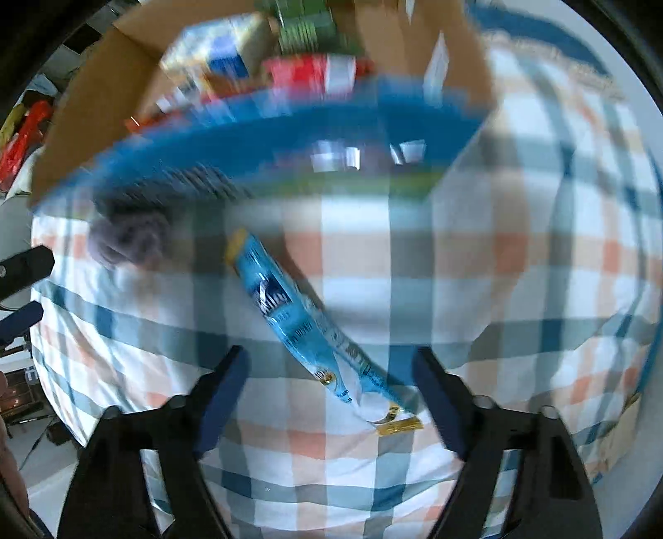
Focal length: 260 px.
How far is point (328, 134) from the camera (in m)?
0.080
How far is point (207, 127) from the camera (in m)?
0.070
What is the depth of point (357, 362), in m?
0.147
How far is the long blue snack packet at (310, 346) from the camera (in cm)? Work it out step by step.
Physical size ≈ 3.0 cm
Edge pixels: (297, 359), (335, 324)
Size in pixels = sqrt((335 - 297)^2 + (359 - 324)^2) = 52 px
Depth = focal length * physical size / size in pixels = 260 * 3.0 / 52 = 15.0 cm
